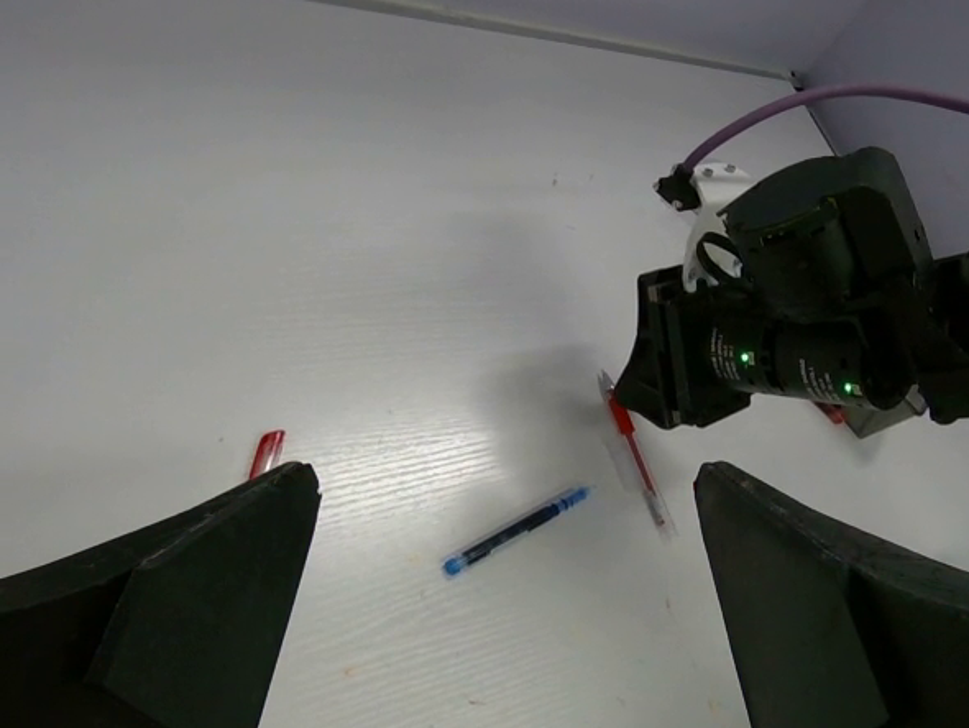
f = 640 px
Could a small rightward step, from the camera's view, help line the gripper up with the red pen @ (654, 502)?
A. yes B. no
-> A.
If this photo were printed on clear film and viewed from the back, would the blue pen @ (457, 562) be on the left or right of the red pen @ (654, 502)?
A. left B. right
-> B.
